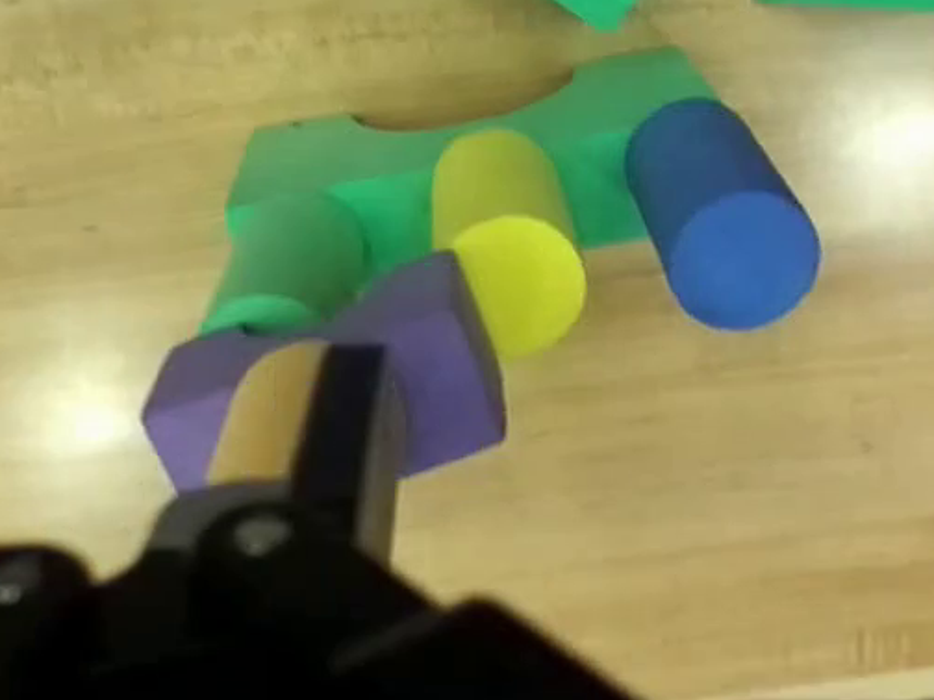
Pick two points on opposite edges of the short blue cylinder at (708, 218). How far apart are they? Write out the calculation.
Real span ≈ 3.5 cm
Edge pixels: (655, 245), (783, 182)
Apparent span = √((783 − 655)² + (245 − 182)²) = 143 px
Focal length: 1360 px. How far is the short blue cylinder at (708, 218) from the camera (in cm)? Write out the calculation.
Distance = focal length × real span / apparent span = 1360 × 3.5 / 143 = 33.3 cm
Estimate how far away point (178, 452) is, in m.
0.300
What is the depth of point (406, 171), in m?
0.398
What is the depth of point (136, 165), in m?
0.470
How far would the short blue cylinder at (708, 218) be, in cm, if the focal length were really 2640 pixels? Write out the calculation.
Distance = focal length × real span / apparent span = 2640 × 3.5 / 143 = 64.6 cm
